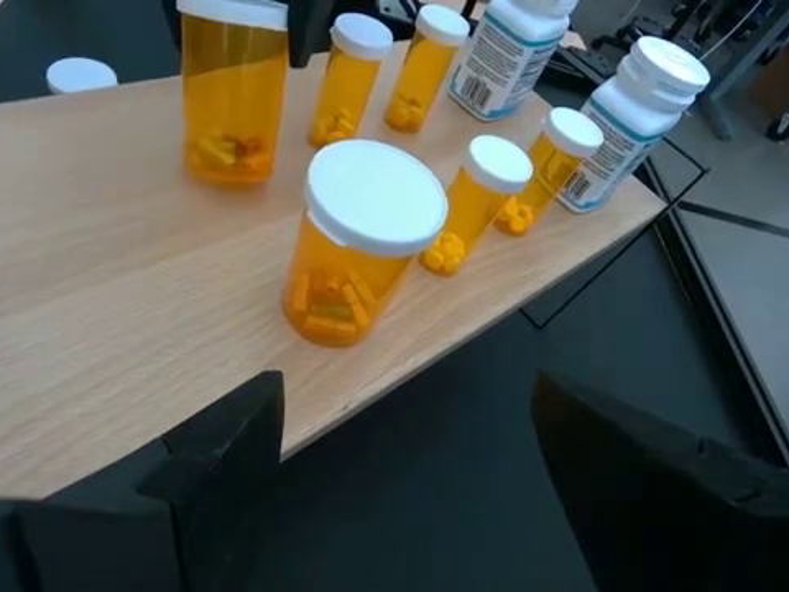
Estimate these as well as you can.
1. Would it be false to say the white-capped bottle near (636,106) is to the left of the round white cap near (377,203) from the camera's view?
Yes
2. Suppose one were moved onto the camera's line of sight to the other, both keeping their distances. Which of the round white cap near (377,203) or the white-capped bottle near (636,106) would be blocked?
The white-capped bottle
3. A guess about which side of the white-capped bottle near (636,106) the round white cap near (377,203) is on turned out correct. Which side was guessed, right or left?
Left
4. Relative to the round white cap near (377,203), does the white-capped bottle near (636,106) belong to the background or the foreground of the shot?
The background
